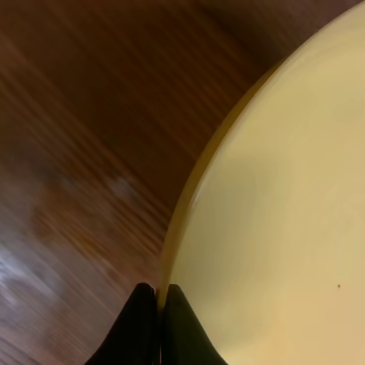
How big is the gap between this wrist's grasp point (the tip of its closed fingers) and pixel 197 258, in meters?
0.018

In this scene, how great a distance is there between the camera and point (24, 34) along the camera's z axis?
8.34 inches

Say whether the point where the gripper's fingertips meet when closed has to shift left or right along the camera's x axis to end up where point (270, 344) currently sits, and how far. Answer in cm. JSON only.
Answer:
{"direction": "right", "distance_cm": 4.2}

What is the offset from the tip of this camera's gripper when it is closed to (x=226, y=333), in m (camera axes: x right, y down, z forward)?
(0.024, 0.019, 0.023)

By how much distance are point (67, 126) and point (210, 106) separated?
0.347ft

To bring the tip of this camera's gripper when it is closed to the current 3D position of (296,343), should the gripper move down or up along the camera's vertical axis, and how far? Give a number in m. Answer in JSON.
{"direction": "down", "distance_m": 0.030}

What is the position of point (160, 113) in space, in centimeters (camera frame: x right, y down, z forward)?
(-1.6, -5.1, 24.2)

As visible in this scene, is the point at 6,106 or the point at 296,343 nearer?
the point at 296,343

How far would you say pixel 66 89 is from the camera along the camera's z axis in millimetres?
225

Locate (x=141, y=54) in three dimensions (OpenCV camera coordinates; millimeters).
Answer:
(-29, -90, 229)

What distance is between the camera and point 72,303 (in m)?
0.265

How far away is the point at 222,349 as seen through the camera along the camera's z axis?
118 millimetres

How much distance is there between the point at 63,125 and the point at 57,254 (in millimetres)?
102

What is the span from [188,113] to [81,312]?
0.604ft

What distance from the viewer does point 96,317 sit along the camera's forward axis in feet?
0.895

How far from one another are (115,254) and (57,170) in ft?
0.266

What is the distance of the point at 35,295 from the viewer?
0.257 m

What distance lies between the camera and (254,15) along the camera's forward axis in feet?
0.783

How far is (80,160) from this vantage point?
0.783 ft

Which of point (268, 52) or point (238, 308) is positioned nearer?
point (238, 308)

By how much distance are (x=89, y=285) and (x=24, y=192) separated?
92 millimetres

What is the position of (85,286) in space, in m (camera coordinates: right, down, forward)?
(-0.080, 0.085, 0.264)

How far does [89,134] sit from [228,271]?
0.163m

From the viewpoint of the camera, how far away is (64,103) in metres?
0.227

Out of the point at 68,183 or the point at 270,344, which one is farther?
the point at 68,183
